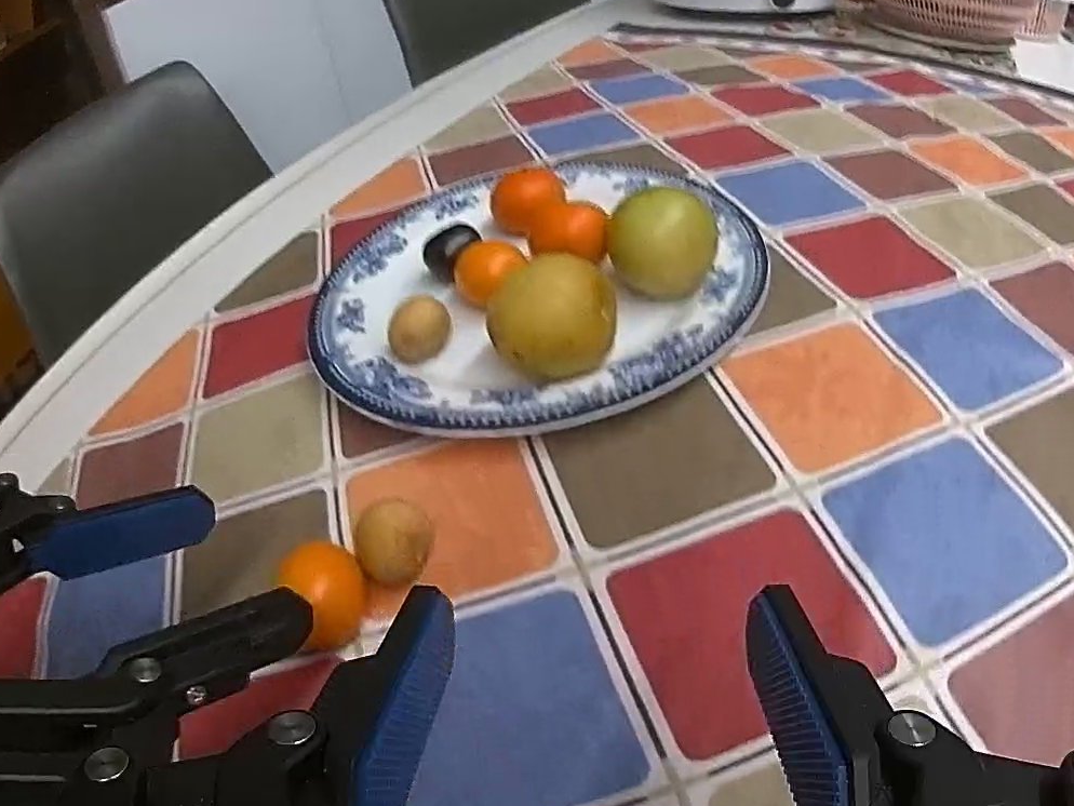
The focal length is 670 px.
- Starting from the green fruit at column 665, row 230, which way in the image do you go to reach the blue-and-white plate at column 467, row 391: up or down?
1. up
2. down
- 2. down
- For the green fruit at column 665, row 230 to end up at the blue-and-white plate at column 467, row 391, does it shift right or left?
1. right
2. left
- 2. left
- With the gripper camera view in mind, would the green fruit at column 665, row 230 be narrower than 5 in?
1. No
2. Yes
- 2. Yes
